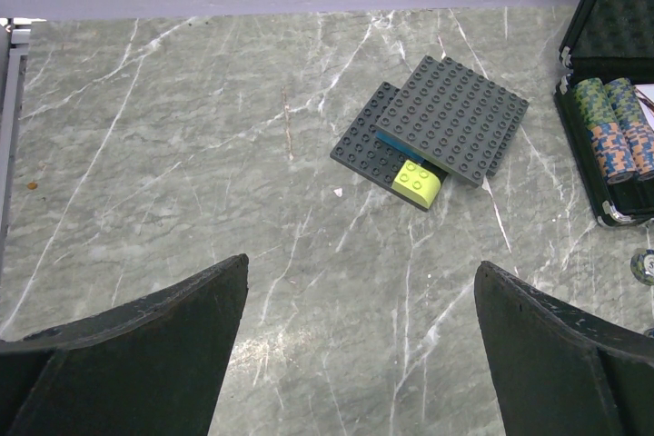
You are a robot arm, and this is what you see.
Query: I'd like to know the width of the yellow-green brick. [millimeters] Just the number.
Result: 48
